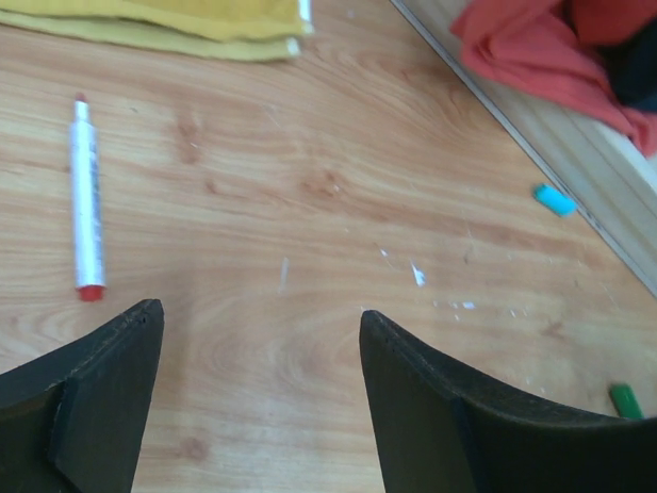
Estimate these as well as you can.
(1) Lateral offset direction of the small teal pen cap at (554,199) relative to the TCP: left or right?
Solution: right
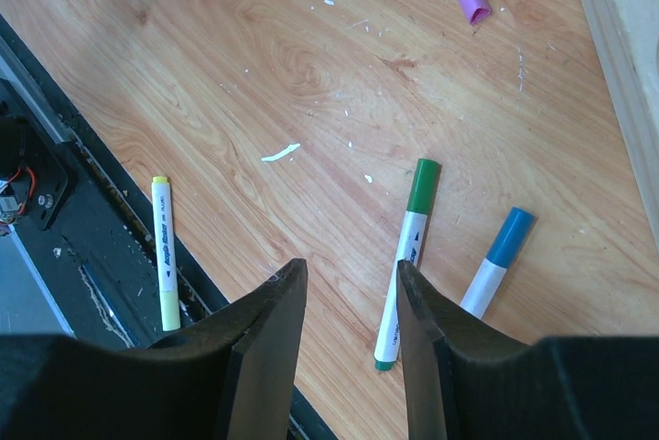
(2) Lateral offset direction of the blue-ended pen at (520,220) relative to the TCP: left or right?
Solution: right
